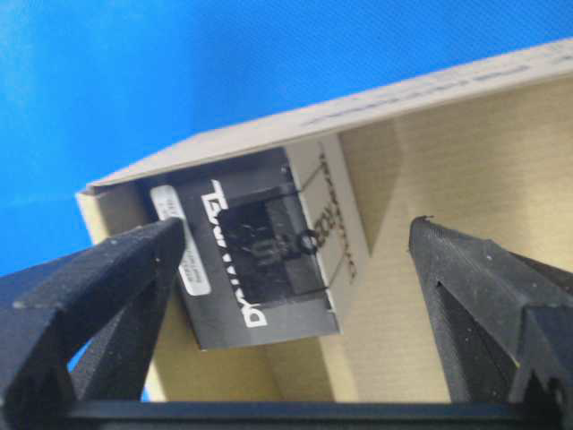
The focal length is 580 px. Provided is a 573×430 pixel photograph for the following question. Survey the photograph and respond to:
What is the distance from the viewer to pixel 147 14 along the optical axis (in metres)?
0.23

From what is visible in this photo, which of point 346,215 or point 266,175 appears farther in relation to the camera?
point 346,215

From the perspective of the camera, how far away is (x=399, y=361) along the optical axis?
0.25 meters

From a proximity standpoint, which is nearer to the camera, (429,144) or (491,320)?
(491,320)

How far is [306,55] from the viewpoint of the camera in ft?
0.71

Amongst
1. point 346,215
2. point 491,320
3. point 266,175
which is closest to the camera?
point 491,320

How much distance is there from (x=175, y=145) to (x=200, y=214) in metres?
0.05

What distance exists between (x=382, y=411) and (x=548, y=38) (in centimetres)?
16.5

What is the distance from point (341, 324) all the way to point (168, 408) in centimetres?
11.4

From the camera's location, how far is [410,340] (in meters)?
0.24

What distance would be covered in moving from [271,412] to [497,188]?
0.16 meters

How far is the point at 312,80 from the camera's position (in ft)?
0.71

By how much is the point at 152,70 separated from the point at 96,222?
0.276 ft

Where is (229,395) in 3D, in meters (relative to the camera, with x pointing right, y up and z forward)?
(-0.020, -0.065, 0.223)

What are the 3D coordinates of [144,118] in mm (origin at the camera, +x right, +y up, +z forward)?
(-55, 41, 238)

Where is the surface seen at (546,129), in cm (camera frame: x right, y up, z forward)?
(9.0, 3.1, 20.4)

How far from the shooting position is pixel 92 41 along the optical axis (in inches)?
9.19

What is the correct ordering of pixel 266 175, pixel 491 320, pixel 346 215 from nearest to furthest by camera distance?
1. pixel 491 320
2. pixel 266 175
3. pixel 346 215

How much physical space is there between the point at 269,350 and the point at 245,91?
0.11 meters

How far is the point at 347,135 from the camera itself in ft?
0.73

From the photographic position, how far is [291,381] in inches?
10.33

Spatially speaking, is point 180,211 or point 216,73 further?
point 216,73

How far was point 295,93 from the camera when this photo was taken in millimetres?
221
